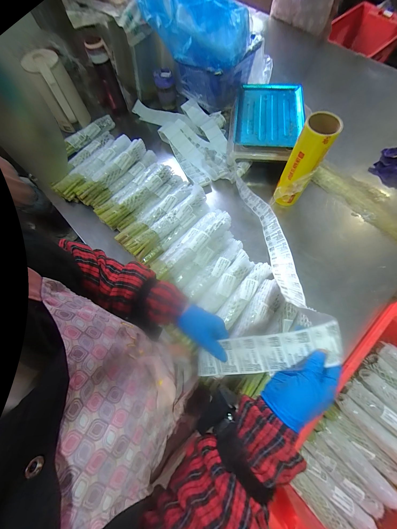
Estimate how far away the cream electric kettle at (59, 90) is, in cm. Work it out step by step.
Edges: (33, 50), (81, 127)
True size ≈ 32.7 cm
Size in pixels = √((81 - 33)² + (127 - 50)²) = 91 px
Focal length ≈ 200 px
Distance from the camera = focal length · true size / size in pixels = 200 · 32.7 / 91 = 71.9 cm
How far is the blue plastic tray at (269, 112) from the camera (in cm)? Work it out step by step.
Edges: (234, 116), (305, 116)
True size ≈ 25.5 cm
Size in pixels = 305 - 234 = 71 px
Distance from the camera = focal length · true size / size in pixels = 200 · 25.5 / 71 = 71.8 cm
